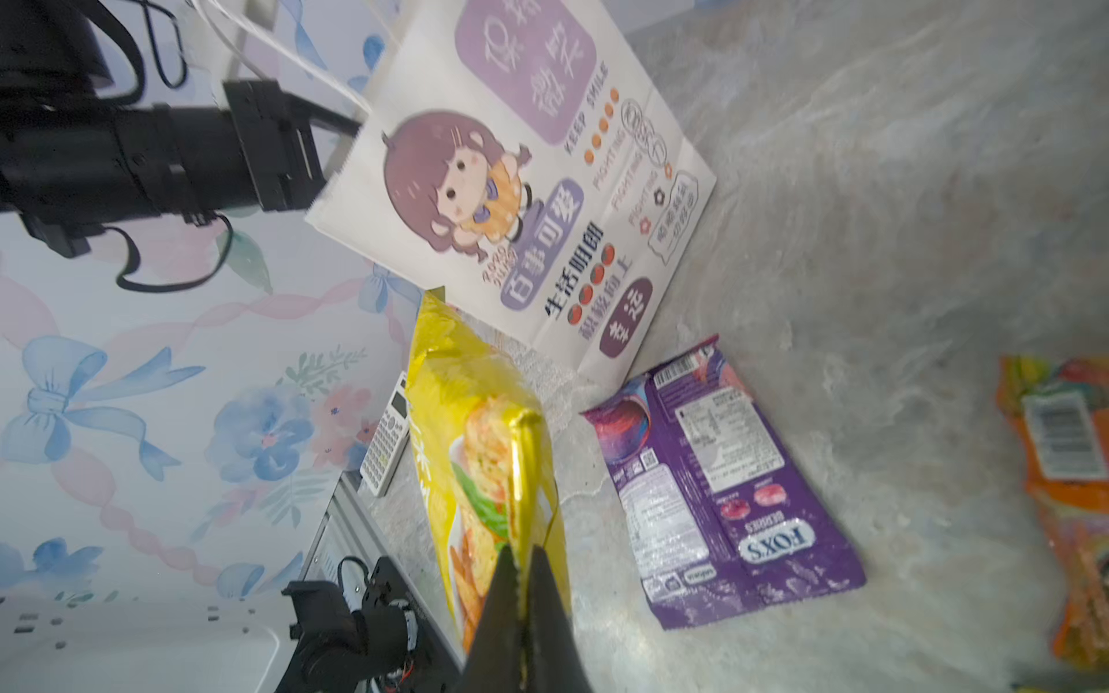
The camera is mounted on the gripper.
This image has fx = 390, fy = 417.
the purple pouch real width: 124 millimeters
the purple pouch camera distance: 253 millimeters
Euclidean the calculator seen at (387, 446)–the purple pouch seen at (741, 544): 492 millimeters
